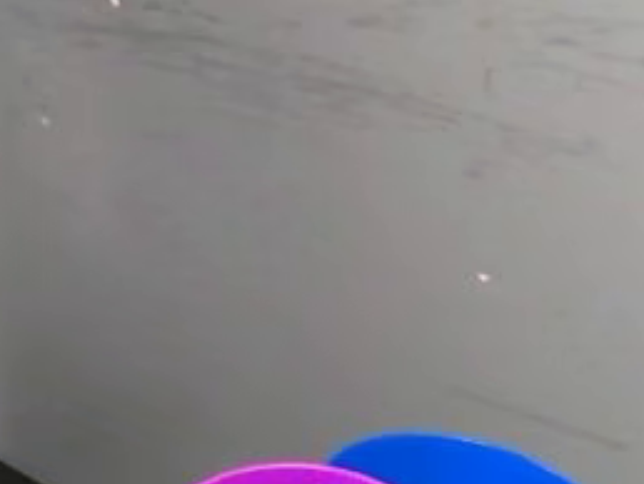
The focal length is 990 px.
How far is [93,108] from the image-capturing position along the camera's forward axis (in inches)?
31.20

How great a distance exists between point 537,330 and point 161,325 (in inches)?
13.14

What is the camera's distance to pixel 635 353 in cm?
61.7

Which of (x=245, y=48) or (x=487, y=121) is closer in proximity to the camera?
(x=487, y=121)

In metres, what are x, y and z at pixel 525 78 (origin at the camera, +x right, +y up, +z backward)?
(0.119, 0.097, -0.597)

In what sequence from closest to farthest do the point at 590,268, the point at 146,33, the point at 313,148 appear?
the point at 590,268
the point at 313,148
the point at 146,33

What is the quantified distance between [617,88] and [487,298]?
6.33 inches

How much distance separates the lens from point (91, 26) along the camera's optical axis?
2.513 ft

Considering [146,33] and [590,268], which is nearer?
[590,268]

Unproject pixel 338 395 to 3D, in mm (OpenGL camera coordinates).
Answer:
(11, -117, -754)

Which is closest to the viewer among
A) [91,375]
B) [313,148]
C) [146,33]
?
[313,148]

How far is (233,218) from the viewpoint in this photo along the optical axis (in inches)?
29.58

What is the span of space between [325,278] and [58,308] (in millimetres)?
308

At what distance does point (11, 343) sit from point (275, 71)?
45.1cm

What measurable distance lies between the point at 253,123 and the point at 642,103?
270 mm

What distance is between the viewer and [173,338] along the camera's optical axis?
83.3cm

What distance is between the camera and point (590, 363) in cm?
63.4

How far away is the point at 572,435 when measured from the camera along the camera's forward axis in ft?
2.158

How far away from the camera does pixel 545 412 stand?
663 mm

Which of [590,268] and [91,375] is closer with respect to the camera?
[590,268]

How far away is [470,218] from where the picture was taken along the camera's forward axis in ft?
2.117

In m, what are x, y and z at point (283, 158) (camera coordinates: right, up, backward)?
(-0.029, 0.060, -0.709)

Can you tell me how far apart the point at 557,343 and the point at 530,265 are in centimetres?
5.3
